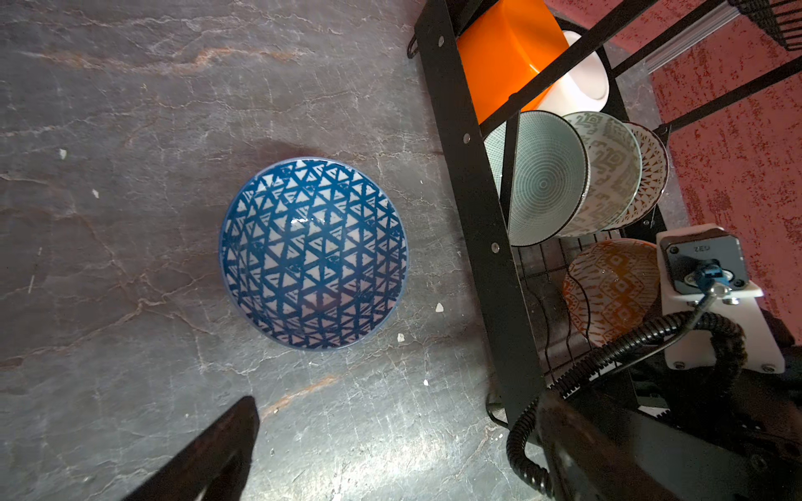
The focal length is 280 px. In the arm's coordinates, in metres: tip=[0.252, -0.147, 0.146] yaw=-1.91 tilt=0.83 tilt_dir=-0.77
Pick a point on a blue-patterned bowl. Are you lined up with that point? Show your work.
Blue-patterned bowl: pixel (314, 254)
Spot straight below the gripper: (318, 368)
Offset right in the picture ≈ -0.011 m
Offset up in the picture ≈ 0.081 m
Picture right, in the arm's axes = (cos(yaw), sin(yaw)) = (cos(-1.91), sin(-1.91)) = (-0.333, -0.943)
Picture up, in the arm's axes = (-sin(yaw), cos(yaw)) = (0.943, -0.333)
Move = offset right × picture right + offset up × picture up = -0.011 × (-0.333, -0.943) + 0.081 × (0.943, -0.333) = (0.080, -0.017) m
Target = tip + move = (0.252, -0.147) + (0.080, -0.017) = (0.332, -0.164) m
Length of the move = √(0.080² + (-0.017)²) = 0.082 m
Lined up (within 0.02 m)? 0.082 ≥ 0.02, so no
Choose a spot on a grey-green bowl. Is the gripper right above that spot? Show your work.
Grey-green bowl: pixel (542, 178)
Spot straight below the gripper: (318, 368)
Offset right in the picture ≈ 0.176 m
Offset up in the picture ≈ 0.151 m
Picture right, in the arm's axes = (cos(yaw), sin(yaw)) = (cos(-1.91), sin(-1.91)) = (-0.333, -0.943)
Picture up, in the arm's axes = (-sin(yaw), cos(yaw)) = (0.943, -0.333)
Move = offset right × picture right + offset up × picture up = 0.176 × (-0.333, -0.943) + 0.151 × (0.943, -0.333) = (0.084, -0.216) m
Target = tip + move = (0.252, -0.147) + (0.084, -0.216) = (0.336, -0.363) m
Length of the move = √(0.084² + (-0.216)²) = 0.232 m
Lined up (within 0.02 m)? 0.232 ≥ 0.02, so no
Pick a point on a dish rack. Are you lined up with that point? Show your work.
Dish rack: pixel (473, 195)
Spot straight below the gripper: (318, 368)
Offset right in the picture ≈ 0.118 m
Offset up in the picture ≈ 0.135 m
Picture right, in the arm's axes = (cos(yaw), sin(yaw)) = (cos(-1.91), sin(-1.91)) = (-0.333, -0.943)
Picture up, in the arm's axes = (-sin(yaw), cos(yaw)) = (0.943, -0.333)
Move = offset right × picture right + offset up × picture up = 0.118 × (-0.333, -0.943) + 0.135 × (0.943, -0.333) = (0.088, -0.156) m
Target = tip + move = (0.252, -0.147) + (0.088, -0.156) = (0.340, -0.303) m
Length of the move = √(0.088² + (-0.156)²) = 0.179 m
Lined up (within 0.02 m)? 0.179 ≥ 0.02, so no
